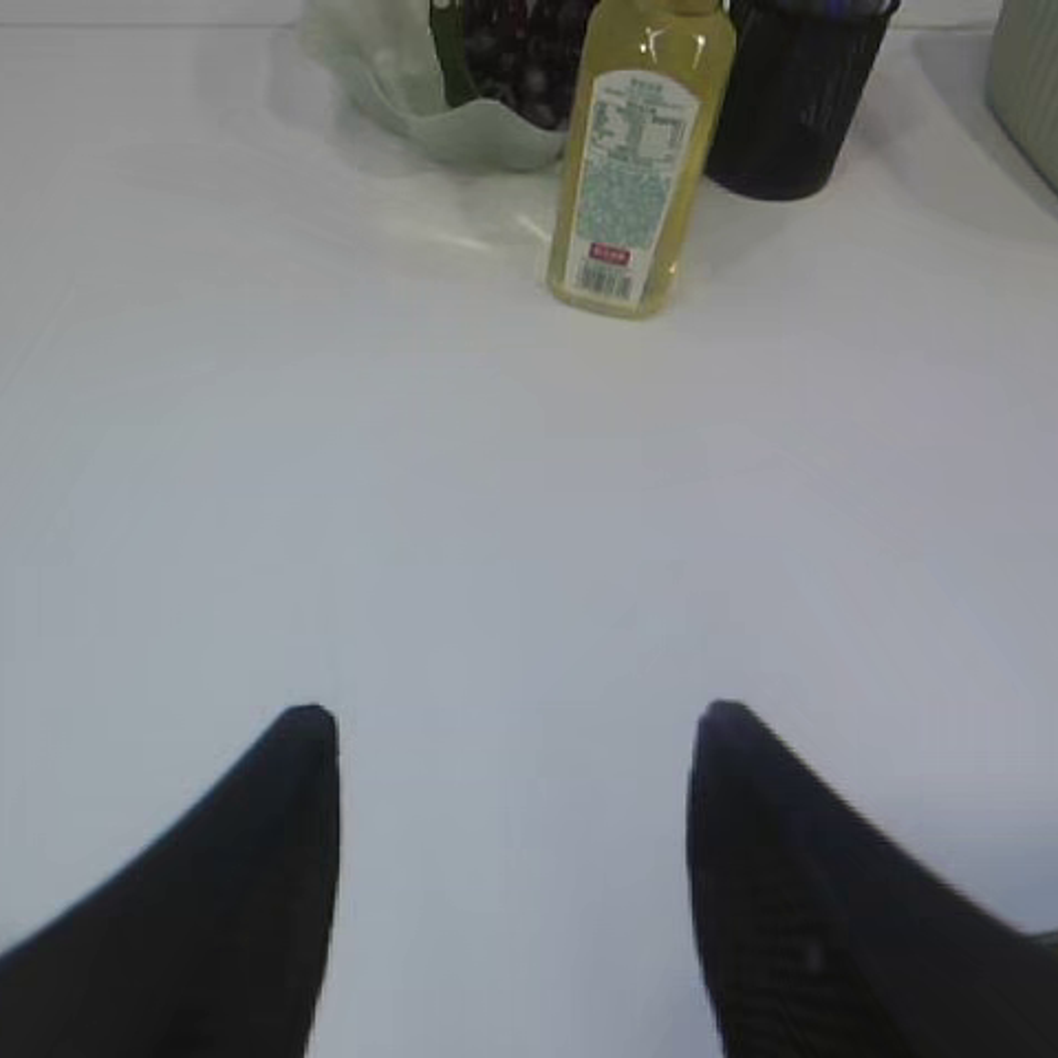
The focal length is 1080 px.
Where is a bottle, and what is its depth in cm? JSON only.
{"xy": [642, 150], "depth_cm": 45.4}
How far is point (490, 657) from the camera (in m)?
0.399
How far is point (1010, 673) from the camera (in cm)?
41.4
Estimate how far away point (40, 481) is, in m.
0.434
